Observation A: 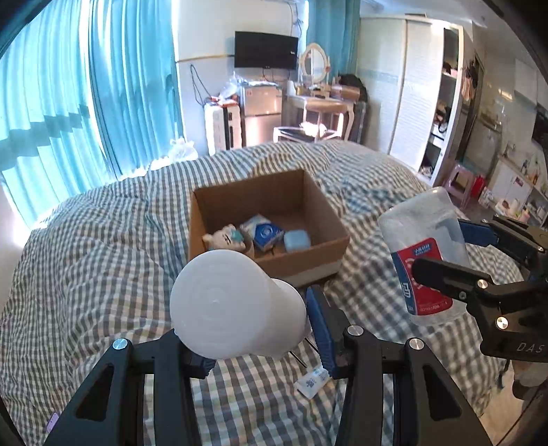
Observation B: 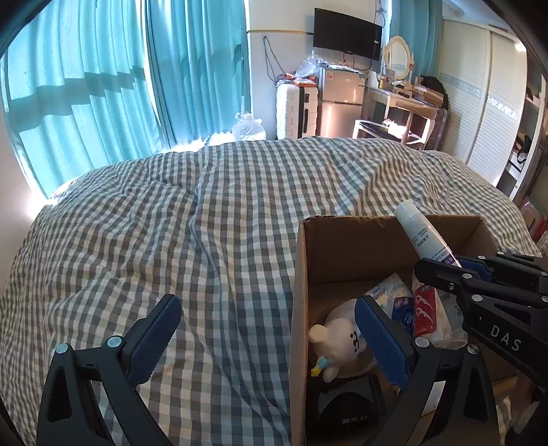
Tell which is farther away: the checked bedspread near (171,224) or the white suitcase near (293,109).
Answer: the white suitcase
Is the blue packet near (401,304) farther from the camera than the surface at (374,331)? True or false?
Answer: true
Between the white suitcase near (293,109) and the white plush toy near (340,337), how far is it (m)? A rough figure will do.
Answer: 1.71 meters
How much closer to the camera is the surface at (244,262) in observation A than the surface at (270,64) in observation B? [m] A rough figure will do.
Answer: 1.51 meters
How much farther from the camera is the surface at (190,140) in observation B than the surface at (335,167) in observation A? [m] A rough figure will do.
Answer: 1.34 meters
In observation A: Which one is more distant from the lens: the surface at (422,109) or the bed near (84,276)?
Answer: the surface at (422,109)
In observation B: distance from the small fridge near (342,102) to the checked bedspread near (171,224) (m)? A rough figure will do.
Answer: 1.82 meters
